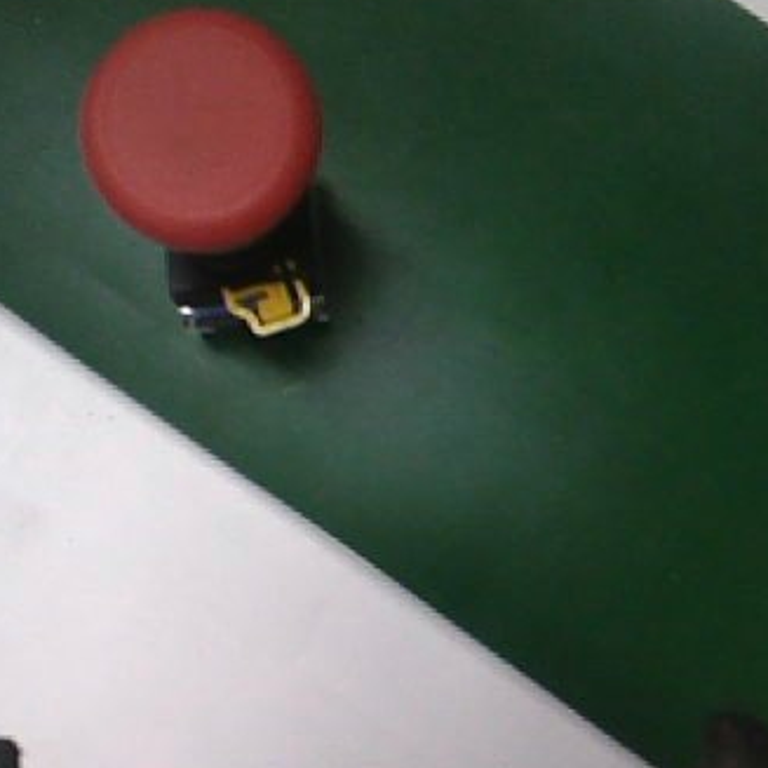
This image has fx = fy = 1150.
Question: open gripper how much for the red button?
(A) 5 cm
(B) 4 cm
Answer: B

